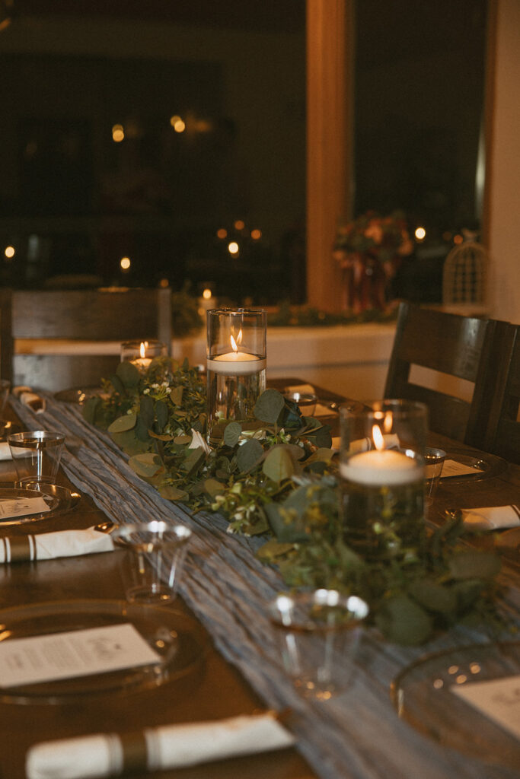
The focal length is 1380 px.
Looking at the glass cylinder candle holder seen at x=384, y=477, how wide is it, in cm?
~9.9 centimetres
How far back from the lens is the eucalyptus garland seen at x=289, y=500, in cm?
~171.4 centimetres
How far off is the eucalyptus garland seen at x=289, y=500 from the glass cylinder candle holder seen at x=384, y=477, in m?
~0.138 metres
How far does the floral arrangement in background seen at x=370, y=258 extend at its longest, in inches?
~13.6 inches
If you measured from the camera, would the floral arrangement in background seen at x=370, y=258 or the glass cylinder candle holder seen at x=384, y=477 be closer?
the glass cylinder candle holder
